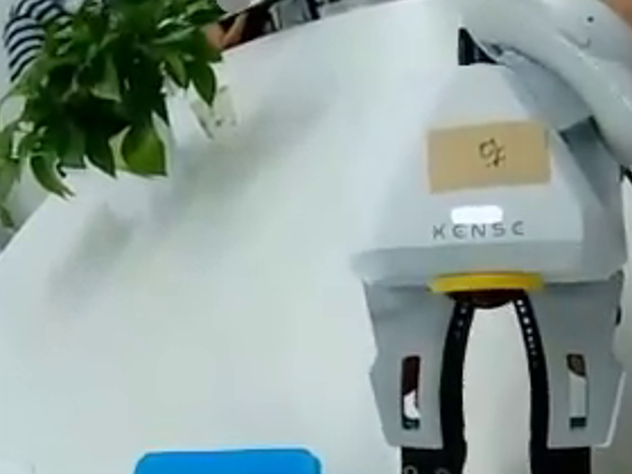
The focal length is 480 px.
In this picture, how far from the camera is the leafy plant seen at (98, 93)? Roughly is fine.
479 millimeters
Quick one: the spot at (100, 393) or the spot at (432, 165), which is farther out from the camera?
The spot at (100, 393)
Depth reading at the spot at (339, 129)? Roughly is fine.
647 millimeters
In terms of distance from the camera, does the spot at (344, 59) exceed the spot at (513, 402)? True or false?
True
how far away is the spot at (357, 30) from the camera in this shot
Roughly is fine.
1227 millimeters
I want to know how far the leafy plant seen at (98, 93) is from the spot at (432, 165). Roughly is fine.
494 millimeters
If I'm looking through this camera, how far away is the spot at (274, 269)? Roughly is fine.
435 millimeters
